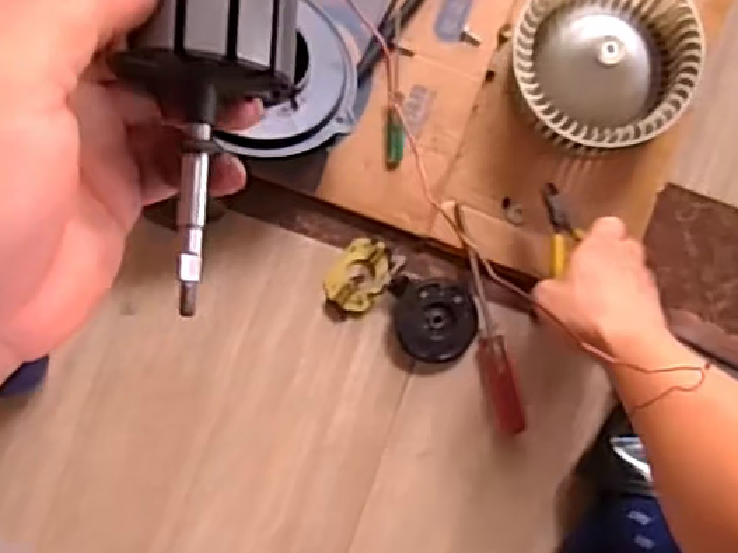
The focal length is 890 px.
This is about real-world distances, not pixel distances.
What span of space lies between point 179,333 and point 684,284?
17.20 inches

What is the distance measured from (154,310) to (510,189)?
31.4cm

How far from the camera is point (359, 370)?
752mm

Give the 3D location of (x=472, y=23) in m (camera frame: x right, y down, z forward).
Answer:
(0.089, -0.210, 0.749)

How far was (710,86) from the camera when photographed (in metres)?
0.78

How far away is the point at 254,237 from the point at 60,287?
516 millimetres

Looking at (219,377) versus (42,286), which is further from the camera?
(219,377)

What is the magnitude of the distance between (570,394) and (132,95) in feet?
1.77

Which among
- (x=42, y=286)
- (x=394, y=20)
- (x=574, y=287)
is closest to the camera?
(x=42, y=286)

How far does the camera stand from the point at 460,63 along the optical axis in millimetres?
747

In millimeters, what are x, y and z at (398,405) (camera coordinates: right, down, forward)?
(27, 111, 750)

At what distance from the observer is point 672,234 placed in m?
0.77

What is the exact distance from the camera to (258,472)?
2.451ft

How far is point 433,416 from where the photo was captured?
752 millimetres

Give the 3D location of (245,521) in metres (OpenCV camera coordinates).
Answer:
(-0.101, 0.206, 0.744)

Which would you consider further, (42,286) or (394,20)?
(394,20)

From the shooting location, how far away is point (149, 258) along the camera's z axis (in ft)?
2.45

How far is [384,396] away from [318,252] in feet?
0.44

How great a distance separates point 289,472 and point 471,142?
1.040ft

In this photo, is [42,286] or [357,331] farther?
[357,331]

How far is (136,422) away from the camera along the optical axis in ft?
2.44

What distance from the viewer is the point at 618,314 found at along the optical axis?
577 mm

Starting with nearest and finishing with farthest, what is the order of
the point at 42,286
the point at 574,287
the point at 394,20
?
the point at 42,286 < the point at 574,287 < the point at 394,20
